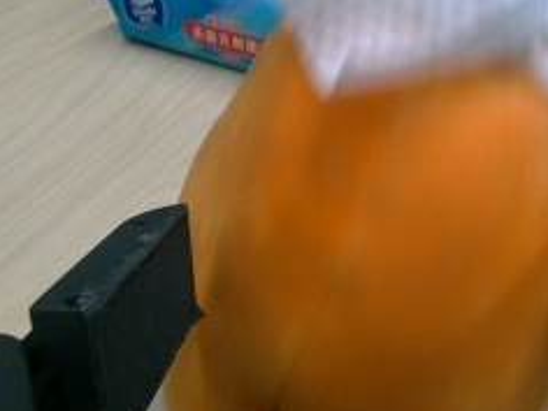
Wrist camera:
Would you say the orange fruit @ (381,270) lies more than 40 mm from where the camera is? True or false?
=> true
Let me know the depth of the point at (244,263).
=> around 88 mm
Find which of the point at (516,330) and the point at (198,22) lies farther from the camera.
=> the point at (198,22)
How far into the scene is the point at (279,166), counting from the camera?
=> around 90 mm
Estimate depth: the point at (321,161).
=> around 95 mm
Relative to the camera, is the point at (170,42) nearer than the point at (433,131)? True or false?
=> false
